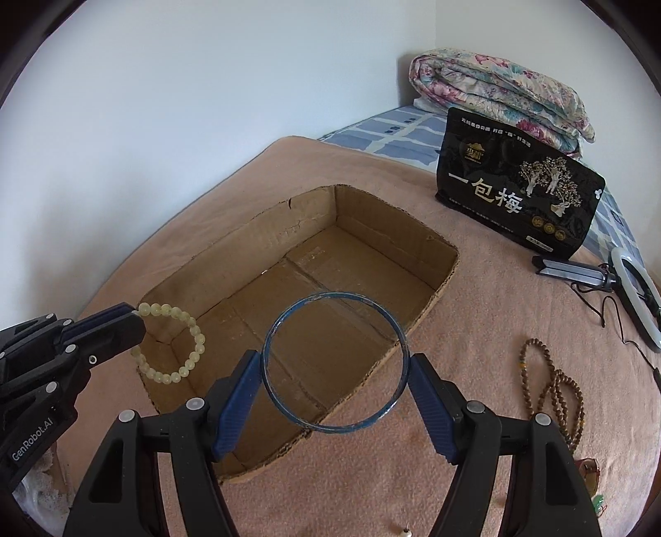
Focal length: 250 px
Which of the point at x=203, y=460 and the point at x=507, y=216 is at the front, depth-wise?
the point at x=203, y=460
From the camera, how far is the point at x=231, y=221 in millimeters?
about 335 mm
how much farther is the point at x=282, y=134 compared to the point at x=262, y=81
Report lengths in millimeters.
about 120 mm
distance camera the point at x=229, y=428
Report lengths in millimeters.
about 71 mm
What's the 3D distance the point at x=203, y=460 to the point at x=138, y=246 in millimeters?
about 424 mm
